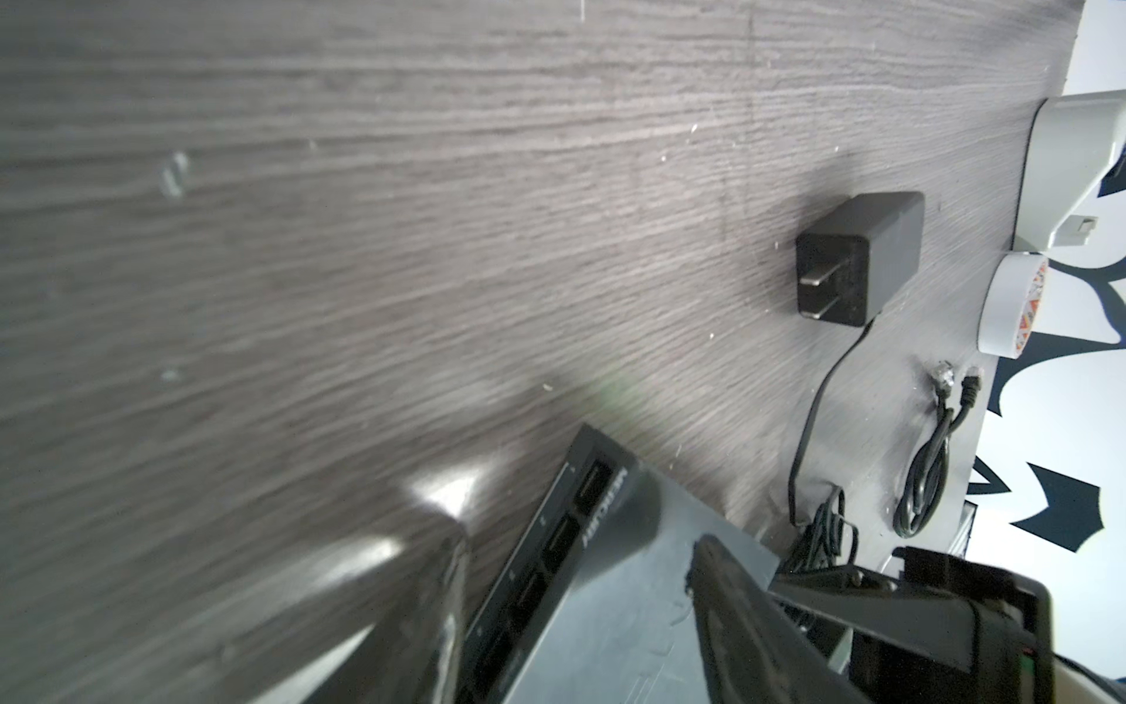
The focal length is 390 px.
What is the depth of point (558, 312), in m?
0.099
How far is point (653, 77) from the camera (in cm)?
10.1
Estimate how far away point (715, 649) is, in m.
0.081
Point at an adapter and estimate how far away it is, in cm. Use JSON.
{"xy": [858, 250], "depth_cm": 14.1}
